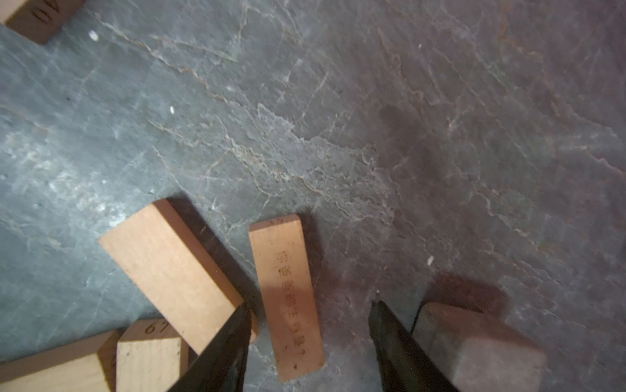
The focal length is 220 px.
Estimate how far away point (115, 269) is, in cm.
10.2
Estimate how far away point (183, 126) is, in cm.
10.3
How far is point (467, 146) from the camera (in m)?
0.141
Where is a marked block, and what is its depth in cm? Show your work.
Pixel: (277, 238)
Opposite edges: (263, 303), (313, 293)
Apparent size = sqrt((313 - 263)^2 + (303 - 293)^2) = 51 px
True size: about 2.4 cm
Depth = focal length * true size / apparent size = 220 * 2.4 / 51 = 10.4 cm
